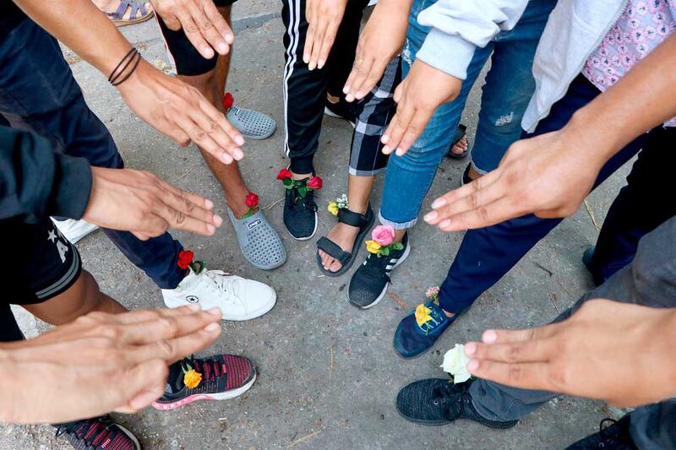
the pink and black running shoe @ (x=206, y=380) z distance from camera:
105.1 centimeters.
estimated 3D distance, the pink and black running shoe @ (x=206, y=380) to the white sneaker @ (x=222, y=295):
19.5 centimeters.
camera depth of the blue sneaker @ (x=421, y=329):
110.2 centimeters.
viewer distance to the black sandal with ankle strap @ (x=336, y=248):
123.5 centimeters.
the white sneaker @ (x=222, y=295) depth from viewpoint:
115.3 centimeters.
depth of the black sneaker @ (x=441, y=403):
103.8 centimeters.
